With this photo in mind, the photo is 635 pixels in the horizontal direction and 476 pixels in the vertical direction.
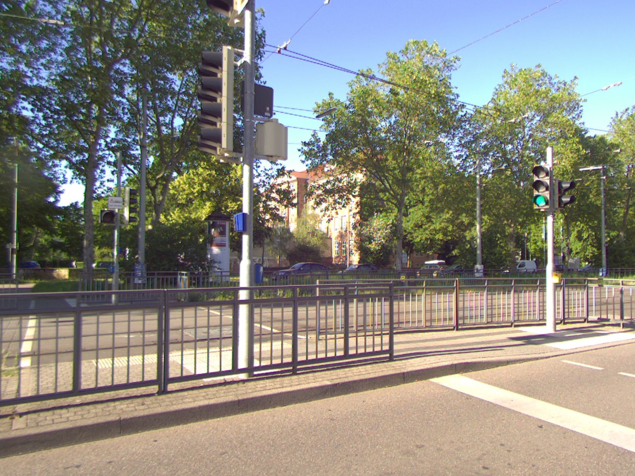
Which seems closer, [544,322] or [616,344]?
[616,344]

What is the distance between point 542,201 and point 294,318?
5.39 metres

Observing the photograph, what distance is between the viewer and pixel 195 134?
15.8ft

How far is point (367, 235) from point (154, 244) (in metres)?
35.6

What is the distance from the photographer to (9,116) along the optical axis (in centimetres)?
1675

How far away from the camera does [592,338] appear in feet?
24.7

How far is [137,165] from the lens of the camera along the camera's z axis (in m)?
24.2

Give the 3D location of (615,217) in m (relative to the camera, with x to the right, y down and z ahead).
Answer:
(35.84, -2.34, 53.68)

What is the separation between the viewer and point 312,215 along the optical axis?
2935 inches

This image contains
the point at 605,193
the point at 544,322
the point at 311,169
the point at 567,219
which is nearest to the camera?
the point at 544,322

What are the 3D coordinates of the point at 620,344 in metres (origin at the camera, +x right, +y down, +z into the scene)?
(4.90, 1.66, 7.20)

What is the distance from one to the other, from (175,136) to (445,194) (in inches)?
1183

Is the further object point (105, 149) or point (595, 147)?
point (595, 147)

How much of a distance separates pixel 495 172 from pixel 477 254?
15.8 m

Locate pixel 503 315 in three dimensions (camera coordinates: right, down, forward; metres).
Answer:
(4.14, 1.67, 9.91)

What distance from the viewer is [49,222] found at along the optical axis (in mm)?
45099

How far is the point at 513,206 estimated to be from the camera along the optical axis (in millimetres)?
41481

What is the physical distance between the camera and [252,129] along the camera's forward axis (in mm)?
5010

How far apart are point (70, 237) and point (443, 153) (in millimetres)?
32880

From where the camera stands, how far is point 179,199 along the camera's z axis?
152 ft

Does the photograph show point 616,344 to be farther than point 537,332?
No

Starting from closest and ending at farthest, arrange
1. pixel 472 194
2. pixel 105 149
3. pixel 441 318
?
1. pixel 441 318
2. pixel 105 149
3. pixel 472 194

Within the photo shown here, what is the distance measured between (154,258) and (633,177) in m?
49.8
